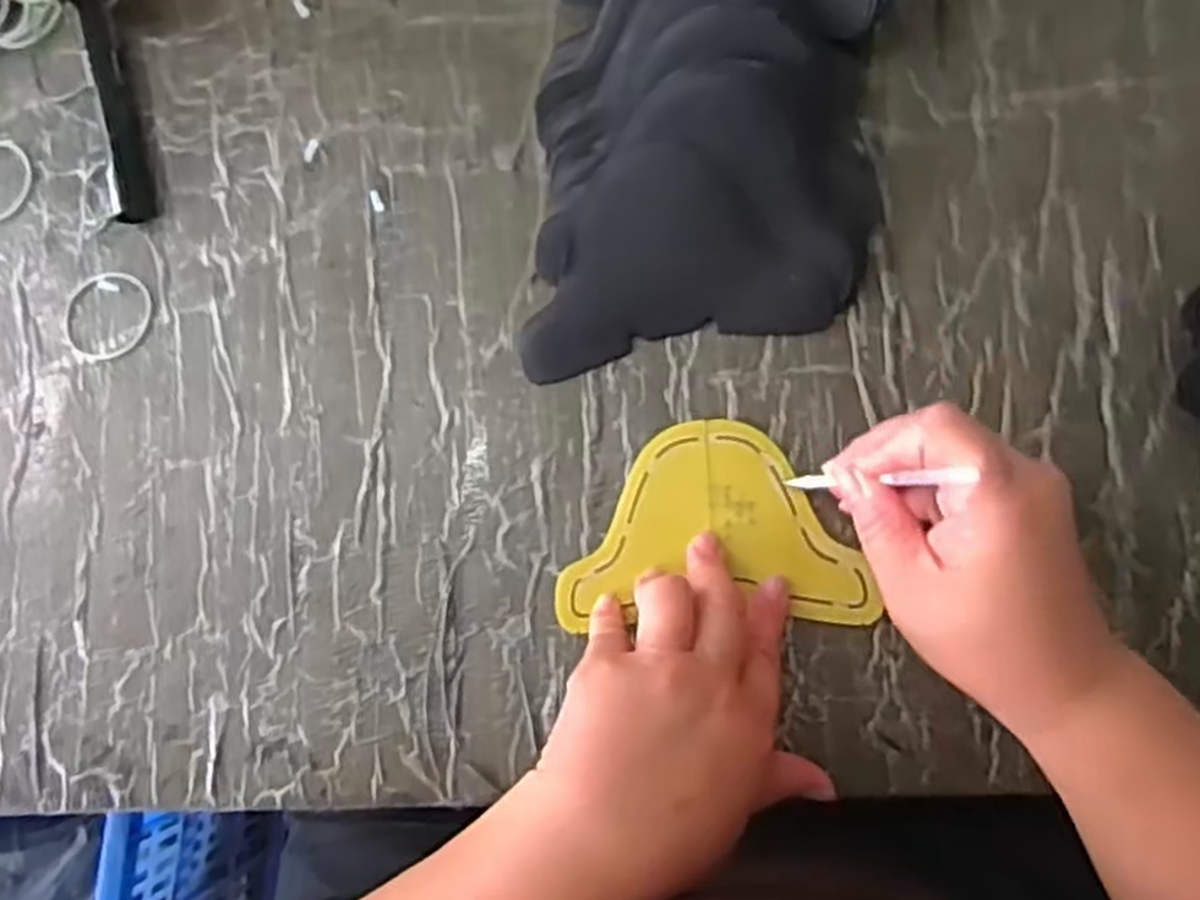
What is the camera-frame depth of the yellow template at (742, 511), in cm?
42.3
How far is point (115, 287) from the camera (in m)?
0.47
